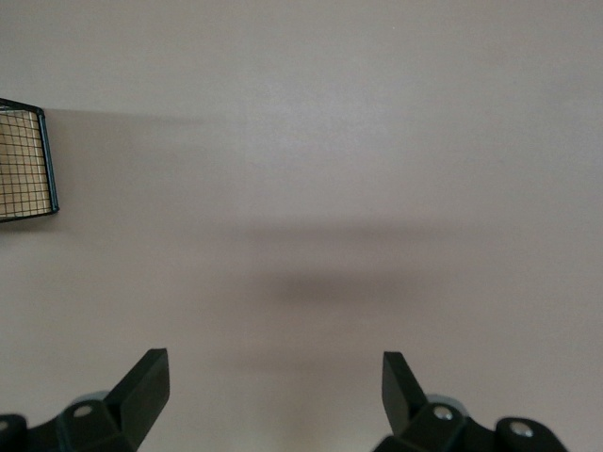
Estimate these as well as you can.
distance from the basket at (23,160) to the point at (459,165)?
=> 24.4in
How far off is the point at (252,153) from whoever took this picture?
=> 21.0in
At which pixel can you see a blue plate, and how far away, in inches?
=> Not in frame
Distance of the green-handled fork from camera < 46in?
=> No green-handled fork in view
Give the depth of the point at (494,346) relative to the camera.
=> 22.2in
